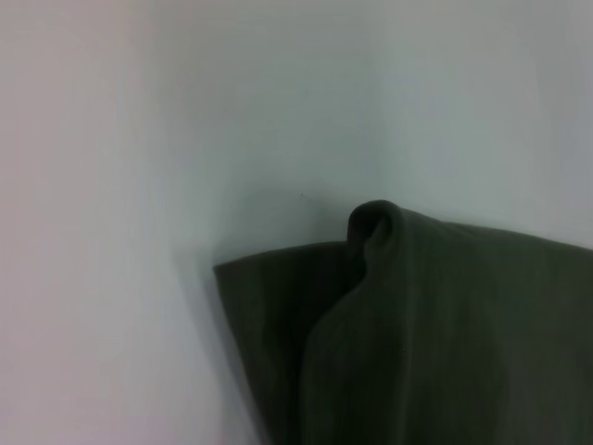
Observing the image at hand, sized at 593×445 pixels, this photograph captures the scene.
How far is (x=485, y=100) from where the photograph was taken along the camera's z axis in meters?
0.306

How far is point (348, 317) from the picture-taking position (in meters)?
0.199

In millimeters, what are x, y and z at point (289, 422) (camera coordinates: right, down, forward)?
(0, 66, 190)

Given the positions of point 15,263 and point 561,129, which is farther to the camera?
point 561,129

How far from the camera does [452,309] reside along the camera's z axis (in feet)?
0.754

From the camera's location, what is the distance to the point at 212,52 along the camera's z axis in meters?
0.213

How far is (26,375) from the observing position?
151 mm

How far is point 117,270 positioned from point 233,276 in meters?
0.039

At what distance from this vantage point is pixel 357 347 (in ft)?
0.648

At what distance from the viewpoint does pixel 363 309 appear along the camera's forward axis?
200mm

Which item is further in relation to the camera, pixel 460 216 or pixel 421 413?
pixel 460 216

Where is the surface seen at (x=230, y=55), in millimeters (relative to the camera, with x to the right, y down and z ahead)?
(-23, -66, 218)

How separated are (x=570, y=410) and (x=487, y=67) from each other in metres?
0.183

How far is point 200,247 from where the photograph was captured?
18.9 cm

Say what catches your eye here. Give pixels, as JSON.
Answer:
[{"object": "shirt", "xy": [445, 335]}]

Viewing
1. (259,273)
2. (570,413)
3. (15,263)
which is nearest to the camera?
(15,263)

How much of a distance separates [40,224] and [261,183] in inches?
3.11

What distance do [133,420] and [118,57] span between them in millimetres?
116
